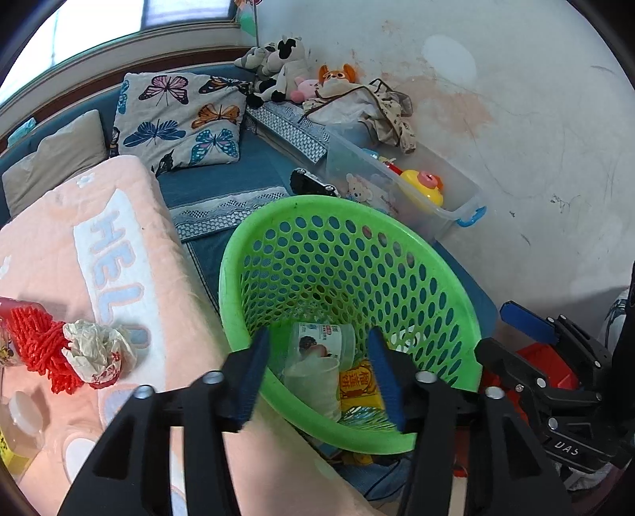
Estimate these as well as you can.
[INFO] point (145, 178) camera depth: 10.8 in
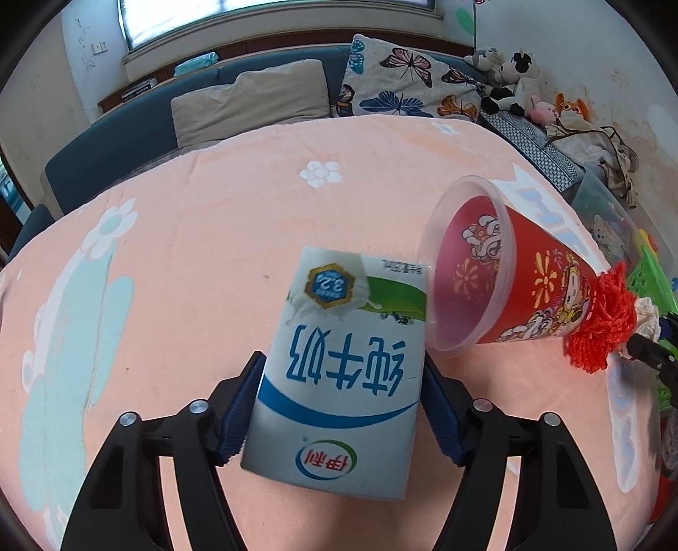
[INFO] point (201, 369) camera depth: 5.4 in
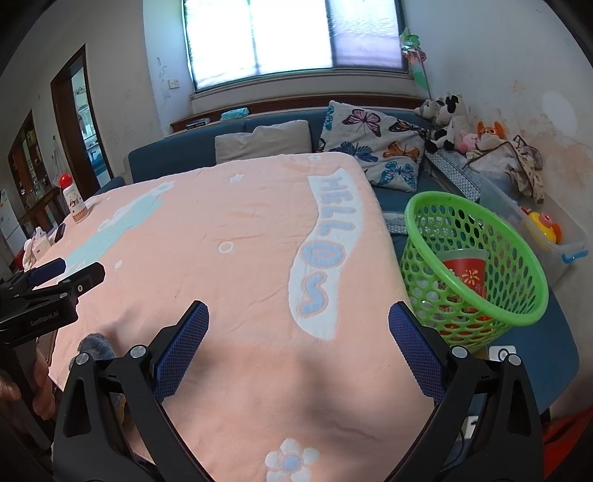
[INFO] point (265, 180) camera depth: 20.2 in
